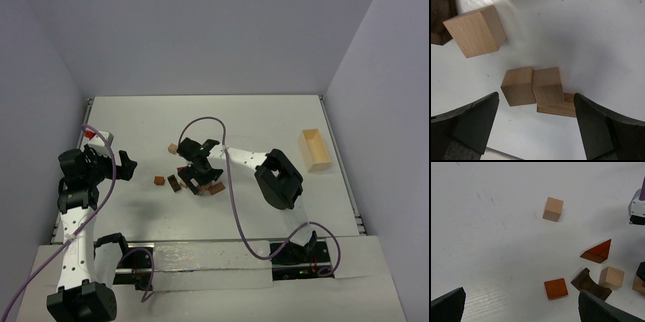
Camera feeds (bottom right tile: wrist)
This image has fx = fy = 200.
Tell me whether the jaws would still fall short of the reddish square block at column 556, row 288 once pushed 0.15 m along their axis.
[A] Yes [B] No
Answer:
[B]
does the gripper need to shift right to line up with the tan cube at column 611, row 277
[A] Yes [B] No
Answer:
[A]
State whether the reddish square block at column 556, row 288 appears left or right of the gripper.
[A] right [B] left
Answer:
[A]
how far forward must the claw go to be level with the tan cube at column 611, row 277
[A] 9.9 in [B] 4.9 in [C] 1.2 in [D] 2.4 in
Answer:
[B]
